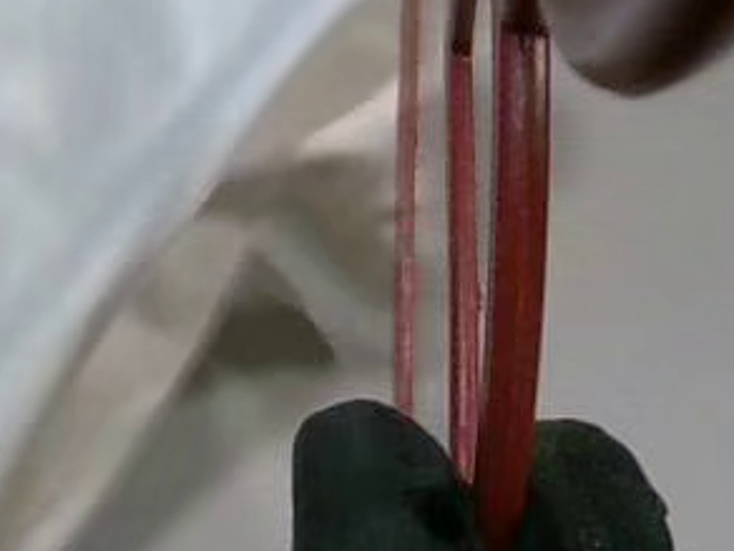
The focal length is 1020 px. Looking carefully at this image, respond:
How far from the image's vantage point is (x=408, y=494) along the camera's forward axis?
7.2 cm

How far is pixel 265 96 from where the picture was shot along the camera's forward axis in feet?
0.792

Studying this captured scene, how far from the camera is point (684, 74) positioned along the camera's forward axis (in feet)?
0.185

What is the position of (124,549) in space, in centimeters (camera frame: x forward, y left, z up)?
(31.9, 7.8, -8.7)

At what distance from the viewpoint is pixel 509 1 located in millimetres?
76

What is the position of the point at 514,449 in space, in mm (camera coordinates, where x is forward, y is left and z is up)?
(76, -11, -13)

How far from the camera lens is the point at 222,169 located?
0.243 metres

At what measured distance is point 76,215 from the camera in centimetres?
25.0

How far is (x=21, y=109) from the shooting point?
262 mm

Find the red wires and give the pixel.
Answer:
[476, 157]

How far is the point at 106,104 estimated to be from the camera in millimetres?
257
